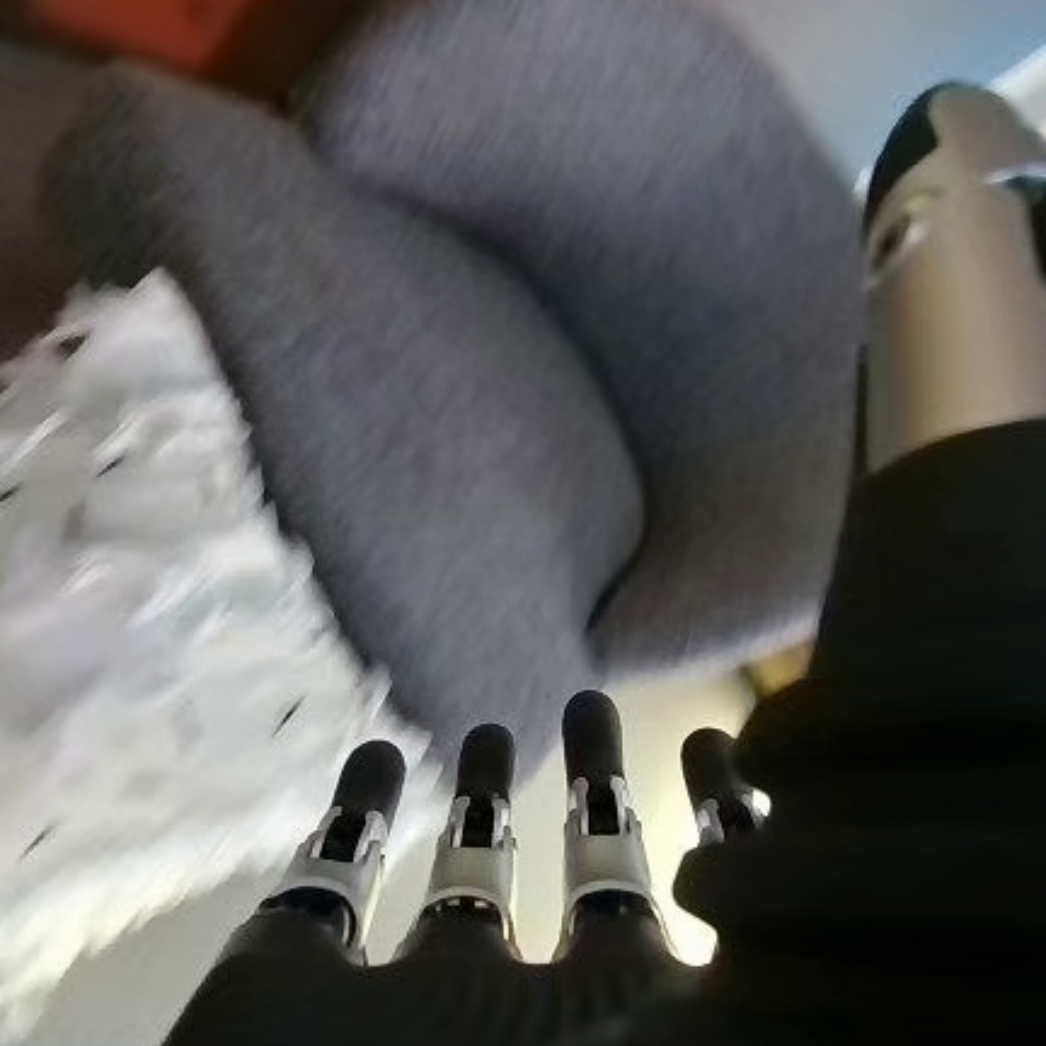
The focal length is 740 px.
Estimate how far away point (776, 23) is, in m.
1.111
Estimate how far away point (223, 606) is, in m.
0.484
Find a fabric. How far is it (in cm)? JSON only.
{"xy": [437, 434], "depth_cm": 64.2}
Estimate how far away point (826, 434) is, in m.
0.897
